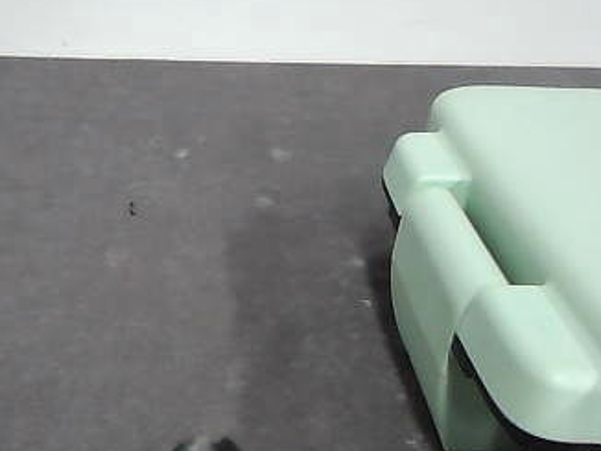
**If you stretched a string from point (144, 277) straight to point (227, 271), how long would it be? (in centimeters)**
4.1 centimeters.

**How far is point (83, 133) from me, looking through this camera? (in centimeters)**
55.1 centimeters.

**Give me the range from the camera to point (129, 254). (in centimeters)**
41.6 centimeters.

